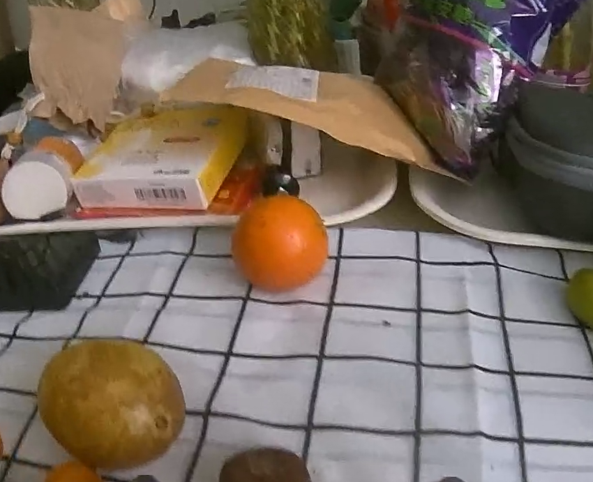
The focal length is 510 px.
the checked cloth at (x=445, y=360) or the point at (x=154, y=369) nearer to camera
[1] the checked cloth at (x=445, y=360) [2] the point at (x=154, y=369)
Answer:
[2]
What's the depth of the point at (x=141, y=336) in this frame?
[1] 10.5 inches [2] 20.2 inches
Answer:
[1]
How far is the point at (x=22, y=426) from me, looking through this camera?
[1] 8.8 inches [2] 15.7 inches [3] 28.1 inches [4] 4.9 inches
Answer:
[1]
The point at (x=504, y=284) — depth?
[1] 17.4 inches [2] 10.9 inches
Answer:
[2]
What is the depth value of the point at (x=479, y=50)?
[1] 33.1 inches [2] 12.4 inches [3] 20.3 inches
Answer:
[2]
At what distance from the camera does the point at (x=194, y=91) appear?
[1] 8.4 inches [2] 17.3 inches [3] 12.1 inches
Answer:
[3]
How far is the point at (x=504, y=284) to the checked cloth at (x=445, y=360)?
[1] 10.1 inches [2] 1.5 inches [3] 5.3 inches [4] 2.8 inches
Answer:
[4]
What is the depth value of the point at (x=397, y=180)?
[1] 38.6 inches [2] 13.8 inches [3] 23.1 inches
Answer:
[2]
